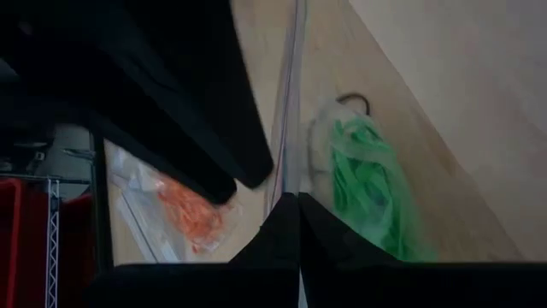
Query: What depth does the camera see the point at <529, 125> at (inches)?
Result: around 6.2 in
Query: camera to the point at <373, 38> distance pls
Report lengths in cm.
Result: around 22.3 cm
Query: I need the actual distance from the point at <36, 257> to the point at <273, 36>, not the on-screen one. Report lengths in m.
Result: around 1.139 m
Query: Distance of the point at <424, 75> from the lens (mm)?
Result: around 195 mm
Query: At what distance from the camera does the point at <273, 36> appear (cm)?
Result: around 29.2 cm
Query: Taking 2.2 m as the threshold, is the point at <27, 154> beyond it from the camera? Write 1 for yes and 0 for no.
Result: 1
